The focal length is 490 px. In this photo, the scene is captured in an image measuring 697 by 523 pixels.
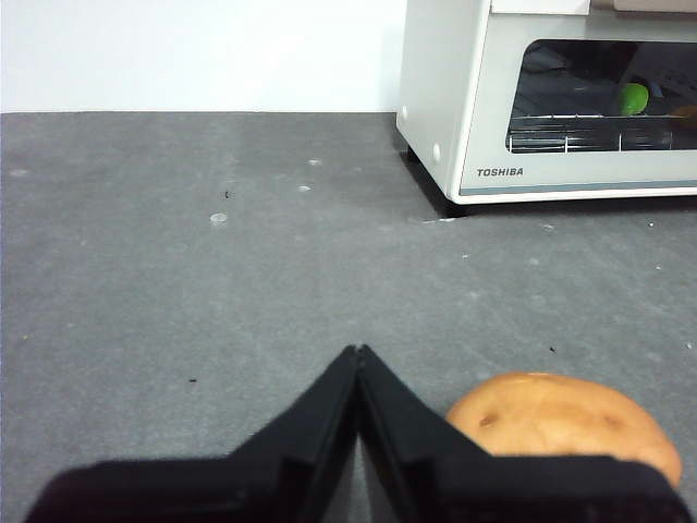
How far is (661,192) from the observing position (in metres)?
0.446

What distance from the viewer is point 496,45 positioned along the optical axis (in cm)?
35.8

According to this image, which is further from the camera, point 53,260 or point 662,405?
point 53,260

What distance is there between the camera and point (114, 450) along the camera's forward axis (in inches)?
9.25

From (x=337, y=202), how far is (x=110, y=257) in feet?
0.654

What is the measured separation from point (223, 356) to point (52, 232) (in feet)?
0.695

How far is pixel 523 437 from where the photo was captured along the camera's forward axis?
185 mm

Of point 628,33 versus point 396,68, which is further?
point 396,68

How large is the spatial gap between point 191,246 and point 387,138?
1.069 ft

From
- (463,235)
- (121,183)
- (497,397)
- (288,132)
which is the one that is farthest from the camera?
(288,132)

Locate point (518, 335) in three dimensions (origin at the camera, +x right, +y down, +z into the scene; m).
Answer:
(0.104, 0.047, 0.318)

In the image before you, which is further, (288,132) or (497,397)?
(288,132)

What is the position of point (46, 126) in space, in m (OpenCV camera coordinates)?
(-0.379, -0.165, 0.605)

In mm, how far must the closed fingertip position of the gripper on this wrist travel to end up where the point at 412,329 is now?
198

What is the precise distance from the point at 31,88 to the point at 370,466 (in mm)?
747

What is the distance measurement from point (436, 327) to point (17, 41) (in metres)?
0.648

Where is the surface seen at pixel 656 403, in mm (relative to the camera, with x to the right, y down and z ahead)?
(165, 78, 274)

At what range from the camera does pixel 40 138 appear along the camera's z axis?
22.52 inches

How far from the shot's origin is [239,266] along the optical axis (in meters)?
0.368

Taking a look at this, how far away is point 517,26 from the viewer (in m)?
0.352

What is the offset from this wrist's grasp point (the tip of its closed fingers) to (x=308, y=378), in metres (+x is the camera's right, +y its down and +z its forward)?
(-0.028, 0.036, 0.155)

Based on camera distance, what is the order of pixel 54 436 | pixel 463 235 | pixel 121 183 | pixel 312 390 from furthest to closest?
pixel 121 183 > pixel 463 235 > pixel 54 436 > pixel 312 390

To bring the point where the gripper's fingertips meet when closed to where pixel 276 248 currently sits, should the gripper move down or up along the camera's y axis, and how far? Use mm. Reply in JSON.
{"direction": "up", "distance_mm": 40}

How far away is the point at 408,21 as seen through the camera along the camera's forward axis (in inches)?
21.12

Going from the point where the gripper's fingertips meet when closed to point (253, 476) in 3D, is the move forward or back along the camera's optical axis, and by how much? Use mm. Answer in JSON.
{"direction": "back", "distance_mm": 68}

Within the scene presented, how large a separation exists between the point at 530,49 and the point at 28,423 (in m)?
0.391

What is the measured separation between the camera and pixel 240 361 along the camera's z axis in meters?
0.287
